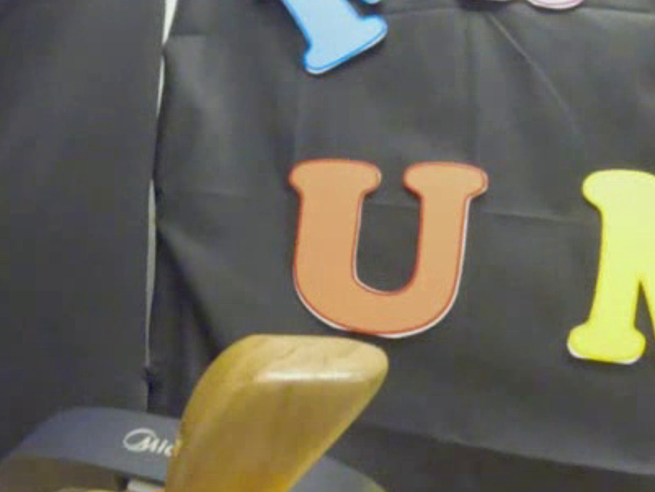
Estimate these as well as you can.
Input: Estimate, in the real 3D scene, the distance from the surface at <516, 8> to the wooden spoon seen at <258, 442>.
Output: 36 in.
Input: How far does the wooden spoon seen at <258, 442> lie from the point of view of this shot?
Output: 3 in.
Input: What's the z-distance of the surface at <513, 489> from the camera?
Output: 26 in.
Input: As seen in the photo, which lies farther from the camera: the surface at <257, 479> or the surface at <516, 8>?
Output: The surface at <516, 8>.
